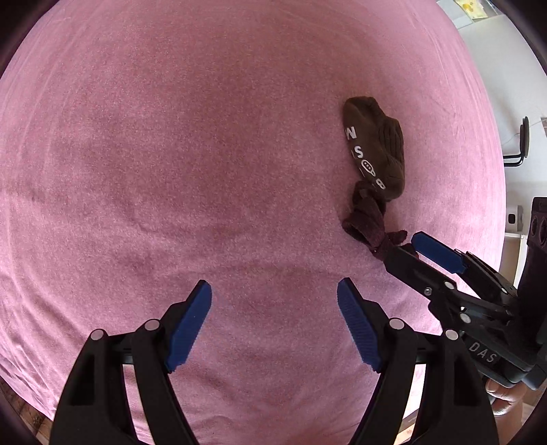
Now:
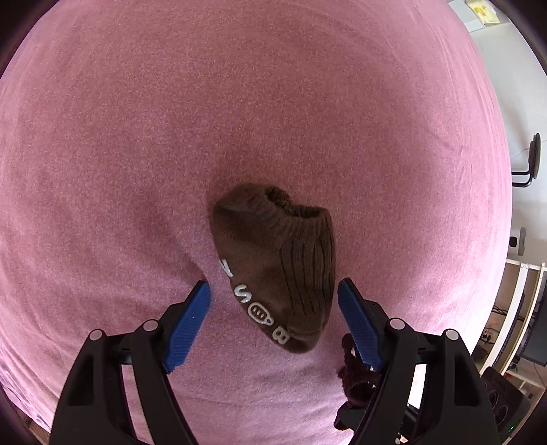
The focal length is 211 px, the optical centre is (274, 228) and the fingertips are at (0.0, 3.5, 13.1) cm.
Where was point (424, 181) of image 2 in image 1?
[433, 125]
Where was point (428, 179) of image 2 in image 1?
[436, 125]
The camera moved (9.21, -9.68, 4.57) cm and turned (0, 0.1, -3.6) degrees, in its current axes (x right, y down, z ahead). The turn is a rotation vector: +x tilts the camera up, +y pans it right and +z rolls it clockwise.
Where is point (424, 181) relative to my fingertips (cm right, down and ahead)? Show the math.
Match in image 1: (433, 125)
Lens distortion: too large to triangulate
Depth ~ 17.9 cm
Right of the camera ~ 16.1 cm
Down from the camera ~ -5.1 cm
Offset = (right, down, depth) - fingertips = (16.1, -5.1, 17.9) - (0.0, 3.5, 13.1) = (16.1, -8.6, 4.8) cm
Is that point where the fingertips would close? no
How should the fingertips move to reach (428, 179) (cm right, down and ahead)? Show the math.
Match in image 1: (436, 125)
Lens distortion: too large to triangulate
Depth ~ 18.1 cm
Right of the camera ~ 17.0 cm
Down from the camera ~ -5.4 cm
Offset = (right, down, depth) - fingertips = (17.0, -5.4, 18.1) - (0.0, 3.5, 13.1) = (17.0, -8.9, 5.0) cm
Is that point where the fingertips would close? no
